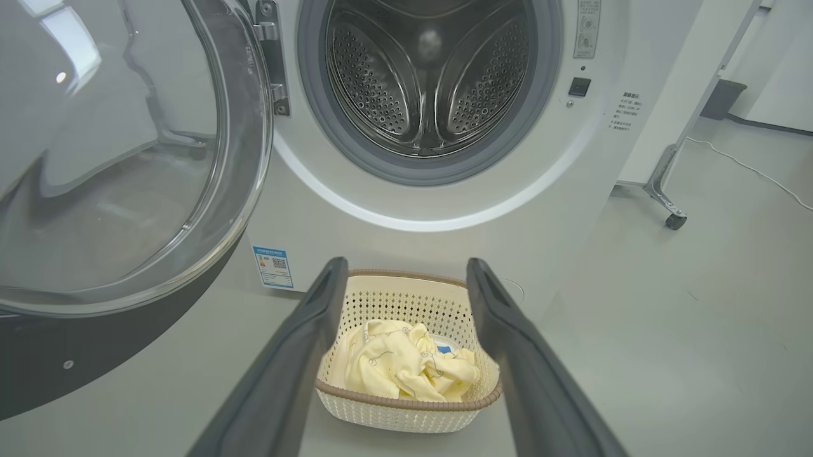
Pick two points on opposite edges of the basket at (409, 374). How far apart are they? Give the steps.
Physical size ≈ 23.7 cm
Endpoints: (402, 431), (423, 276)
Size in the image = √((423 - 402)² + (431 - 276)²) = 156 px
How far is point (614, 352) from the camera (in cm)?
61.9
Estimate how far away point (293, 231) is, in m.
0.557
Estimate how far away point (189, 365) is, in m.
0.538
